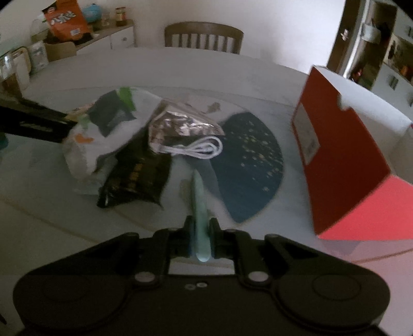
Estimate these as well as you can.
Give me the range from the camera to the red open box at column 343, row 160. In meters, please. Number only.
0.14

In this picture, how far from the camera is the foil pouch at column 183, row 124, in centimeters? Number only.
20

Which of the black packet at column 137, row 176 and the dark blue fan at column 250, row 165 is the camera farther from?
dark blue fan

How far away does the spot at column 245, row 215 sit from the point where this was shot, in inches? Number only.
7

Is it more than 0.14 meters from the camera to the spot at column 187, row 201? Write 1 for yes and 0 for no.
1

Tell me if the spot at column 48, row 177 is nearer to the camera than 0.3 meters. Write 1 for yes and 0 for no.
1

